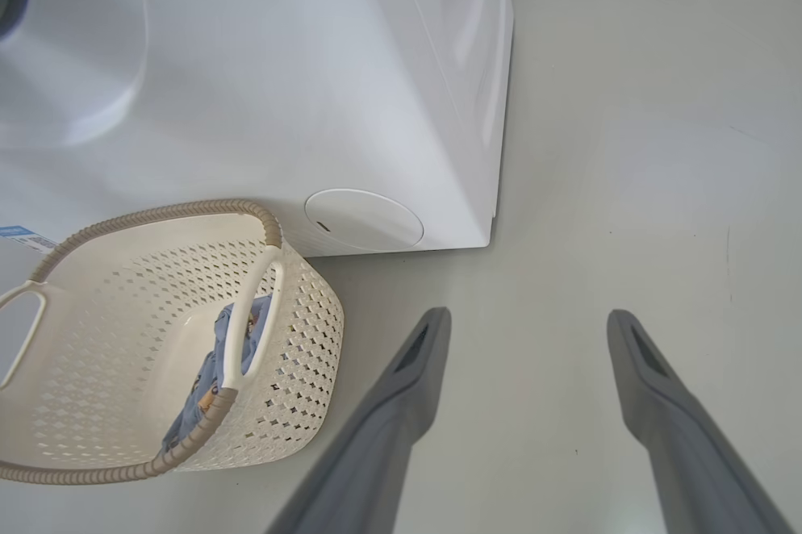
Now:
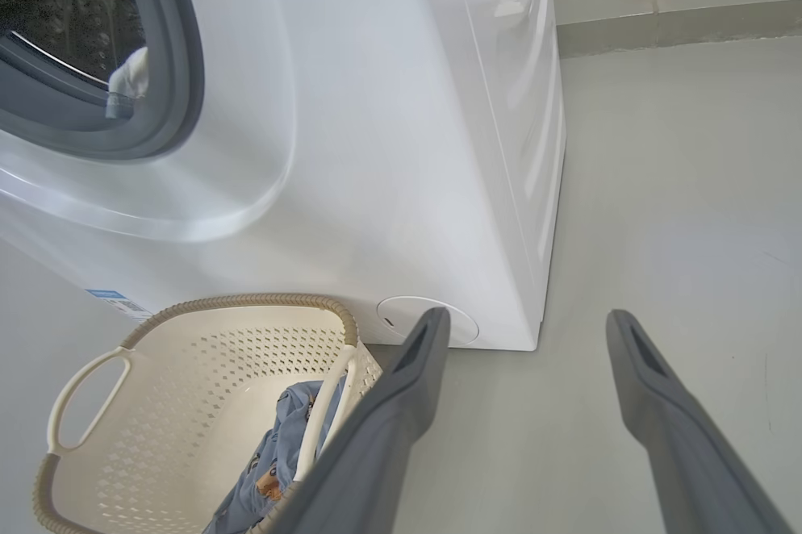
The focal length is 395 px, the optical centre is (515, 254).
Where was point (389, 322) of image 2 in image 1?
[323, 226]
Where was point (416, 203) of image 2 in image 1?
[311, 55]
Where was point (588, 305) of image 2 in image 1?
[544, 197]
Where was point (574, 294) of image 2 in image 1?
[528, 187]
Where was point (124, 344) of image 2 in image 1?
[34, 278]
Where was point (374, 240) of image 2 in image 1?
[277, 117]
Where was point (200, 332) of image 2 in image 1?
[119, 260]
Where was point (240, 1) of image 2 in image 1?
out of view
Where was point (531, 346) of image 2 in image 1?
[483, 242]
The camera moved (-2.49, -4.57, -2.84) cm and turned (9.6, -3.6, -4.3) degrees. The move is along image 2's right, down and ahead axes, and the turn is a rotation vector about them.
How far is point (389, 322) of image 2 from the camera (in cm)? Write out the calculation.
In image 1: (323, 226)
Lens distortion: small
Without the rotation = (323, 226) rotated by (-9.6, 3.6, 4.3) degrees = (353, 279)
Shift in y = 279 - 322 = -43 px
Pixels from centre = 279 - 254 = 25 px
Depth = (focal length · move down - pixels from centre · move ahead) / shift = (395 · (-4.57) - 25 · (-2.84)) / (-43) = (-1805.15 - (-71)) / (-43) = -1734.15 / (-43) = 40.3 cm
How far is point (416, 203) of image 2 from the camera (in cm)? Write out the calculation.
In image 1: (311, 55)
Lens distortion: small
Without the rotation = (311, 55) rotated by (-9.6, 3.6, 4.3) degrees = (365, 124)
Shift in y = 124 - 203 = -79 px
Pixels from centre = 124 - 254 = -130 px
Depth = (focal length · move down - pixels from centre · move ahead) / shift = (395 · (-4.57) - (-130) · (-2.84)) / (-79) = (-1805.15 - 369.2) / (-79) = -2174.35 / (-79) = 27.5 cm
